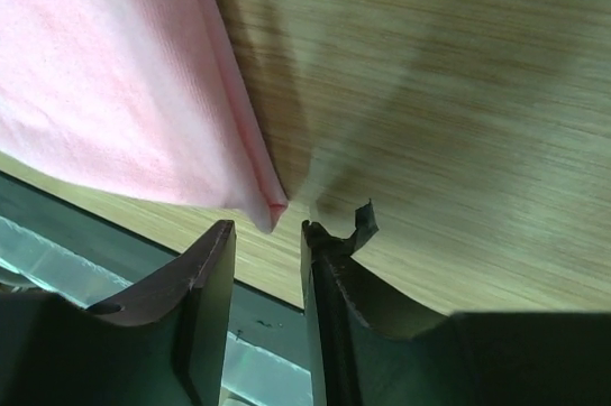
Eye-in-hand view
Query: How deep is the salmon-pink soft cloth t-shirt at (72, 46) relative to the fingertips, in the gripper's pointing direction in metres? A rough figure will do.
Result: 0.02 metres
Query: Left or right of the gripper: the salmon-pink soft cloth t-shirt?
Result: left
